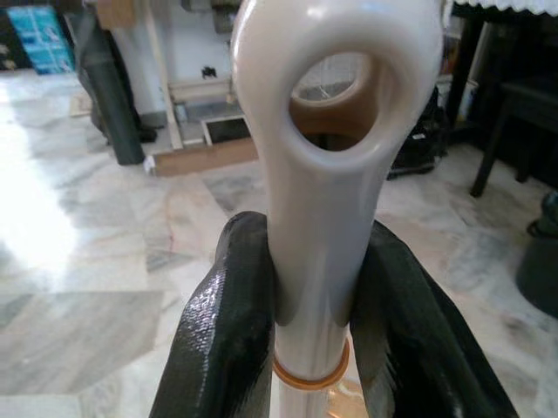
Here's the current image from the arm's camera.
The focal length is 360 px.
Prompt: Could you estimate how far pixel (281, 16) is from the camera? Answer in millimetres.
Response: 69 millimetres

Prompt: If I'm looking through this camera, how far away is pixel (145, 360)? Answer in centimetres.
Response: 89.3 centimetres

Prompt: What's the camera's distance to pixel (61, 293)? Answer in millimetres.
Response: 1063 millimetres

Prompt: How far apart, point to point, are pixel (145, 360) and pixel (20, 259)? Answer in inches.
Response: 25.5 inches

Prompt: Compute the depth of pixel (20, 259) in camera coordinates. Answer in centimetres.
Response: 118.3 centimetres

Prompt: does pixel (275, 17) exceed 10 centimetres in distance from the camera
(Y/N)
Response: N

